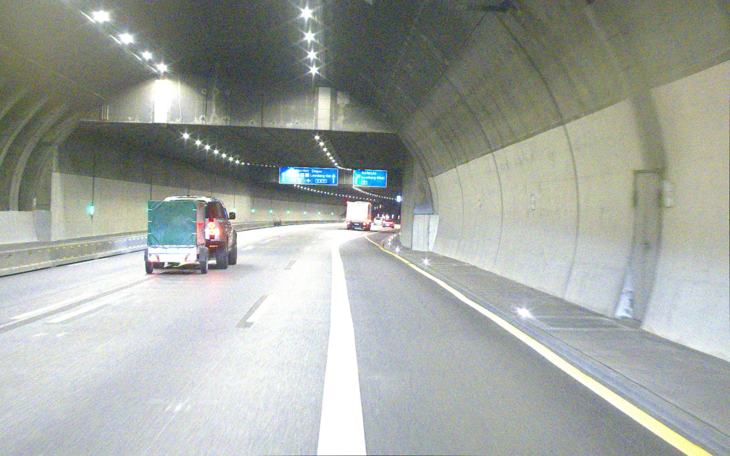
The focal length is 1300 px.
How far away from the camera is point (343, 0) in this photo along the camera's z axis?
34.0 metres

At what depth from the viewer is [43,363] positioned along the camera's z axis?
13.1 meters

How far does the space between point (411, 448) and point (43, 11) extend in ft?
98.7

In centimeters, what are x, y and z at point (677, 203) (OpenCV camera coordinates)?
(391, -25, 1619)

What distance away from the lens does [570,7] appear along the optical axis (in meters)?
17.8

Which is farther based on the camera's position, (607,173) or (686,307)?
(607,173)

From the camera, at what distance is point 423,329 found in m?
17.8

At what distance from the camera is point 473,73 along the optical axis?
29284mm

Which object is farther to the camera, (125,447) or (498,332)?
(498,332)

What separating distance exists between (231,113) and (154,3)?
15763 mm

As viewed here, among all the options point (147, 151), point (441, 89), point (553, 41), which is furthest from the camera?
point (147, 151)

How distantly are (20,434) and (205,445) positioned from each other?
135 cm

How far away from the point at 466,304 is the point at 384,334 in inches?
252

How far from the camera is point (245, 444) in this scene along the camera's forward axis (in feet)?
28.6

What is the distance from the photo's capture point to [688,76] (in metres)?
14.6

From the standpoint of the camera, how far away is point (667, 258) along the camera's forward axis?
1655cm

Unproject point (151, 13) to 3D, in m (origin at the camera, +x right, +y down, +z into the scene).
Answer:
(-6.78, -6.70, 41.77)

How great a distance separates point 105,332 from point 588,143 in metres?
8.94

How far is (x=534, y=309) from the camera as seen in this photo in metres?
21.3

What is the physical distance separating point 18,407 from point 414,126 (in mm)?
41318

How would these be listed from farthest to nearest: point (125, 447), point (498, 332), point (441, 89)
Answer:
point (441, 89), point (498, 332), point (125, 447)

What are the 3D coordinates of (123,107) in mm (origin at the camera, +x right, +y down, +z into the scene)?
(-10226, -4914, 55734)

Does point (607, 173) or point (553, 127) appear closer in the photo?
point (607, 173)
